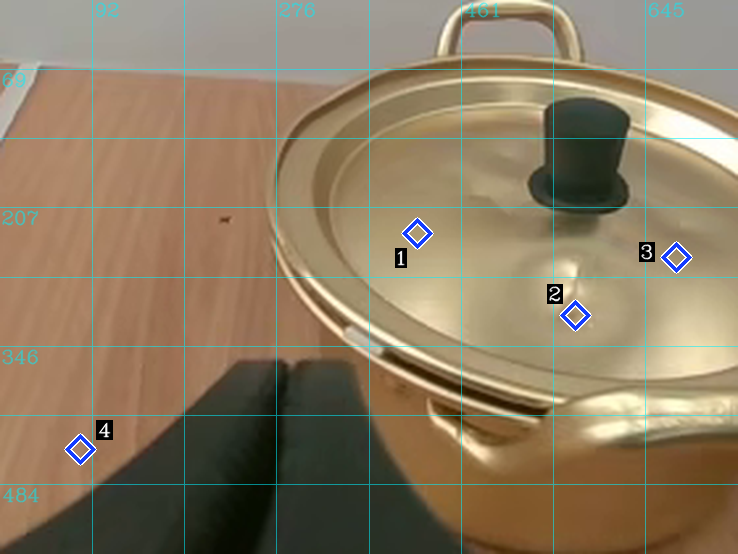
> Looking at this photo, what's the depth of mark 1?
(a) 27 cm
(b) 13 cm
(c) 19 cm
a
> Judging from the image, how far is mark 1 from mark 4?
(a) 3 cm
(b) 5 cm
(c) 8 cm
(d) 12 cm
d
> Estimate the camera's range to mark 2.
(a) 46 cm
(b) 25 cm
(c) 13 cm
b
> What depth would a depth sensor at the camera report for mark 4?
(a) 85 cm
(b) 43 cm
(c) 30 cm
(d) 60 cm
c
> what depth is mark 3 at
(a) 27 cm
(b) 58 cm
a
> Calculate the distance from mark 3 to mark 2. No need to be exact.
4 cm
